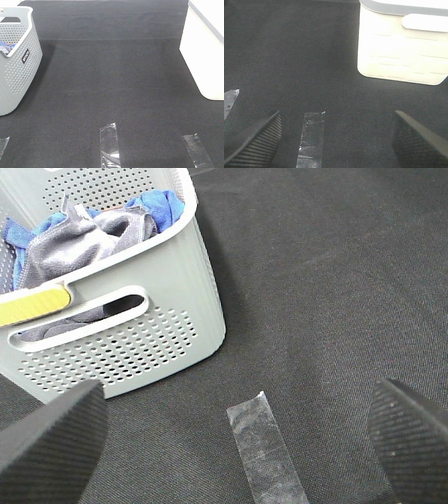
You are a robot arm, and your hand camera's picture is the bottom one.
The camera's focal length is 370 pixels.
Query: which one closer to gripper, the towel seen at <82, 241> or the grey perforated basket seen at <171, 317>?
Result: It's the grey perforated basket that's closer.
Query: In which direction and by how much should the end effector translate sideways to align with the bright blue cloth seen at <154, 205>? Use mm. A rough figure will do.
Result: It's 110 millimeters left.
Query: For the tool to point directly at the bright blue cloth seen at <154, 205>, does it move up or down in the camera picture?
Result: The answer is up.
